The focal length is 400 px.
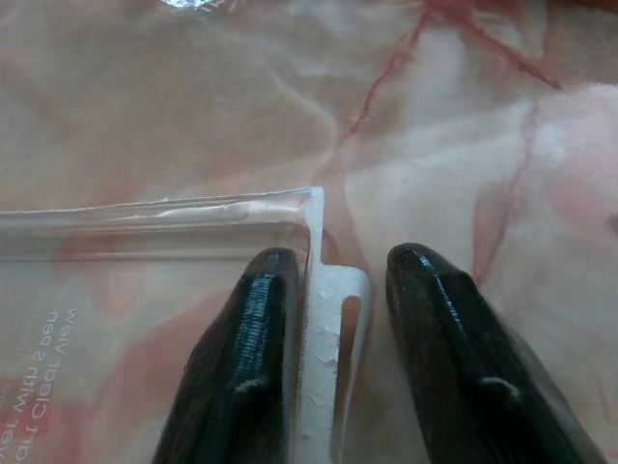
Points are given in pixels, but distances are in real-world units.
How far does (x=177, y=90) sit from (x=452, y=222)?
11.8 cm

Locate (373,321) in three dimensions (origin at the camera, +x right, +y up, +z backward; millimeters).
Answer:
(16, -24, -103)

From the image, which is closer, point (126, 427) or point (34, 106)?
point (126, 427)

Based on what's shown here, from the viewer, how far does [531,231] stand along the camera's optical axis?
4.11 inches

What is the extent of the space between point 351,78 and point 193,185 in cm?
6.8

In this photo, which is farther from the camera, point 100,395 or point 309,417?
point 100,395

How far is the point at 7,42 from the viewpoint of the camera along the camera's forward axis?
0.649 feet

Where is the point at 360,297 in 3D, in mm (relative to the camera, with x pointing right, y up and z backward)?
(13, -18, -104)

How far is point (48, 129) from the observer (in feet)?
0.526

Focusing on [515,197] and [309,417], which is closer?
[309,417]

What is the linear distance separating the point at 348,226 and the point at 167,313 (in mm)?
60

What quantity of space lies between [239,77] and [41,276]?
0.335ft

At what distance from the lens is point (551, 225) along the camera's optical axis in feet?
0.342

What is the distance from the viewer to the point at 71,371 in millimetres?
113

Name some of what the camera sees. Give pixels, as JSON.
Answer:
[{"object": "clear plastic blister pack", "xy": [145, 291]}]

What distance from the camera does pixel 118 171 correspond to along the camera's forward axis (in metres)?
0.140

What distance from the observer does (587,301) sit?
9.4 cm

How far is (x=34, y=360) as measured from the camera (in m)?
0.117
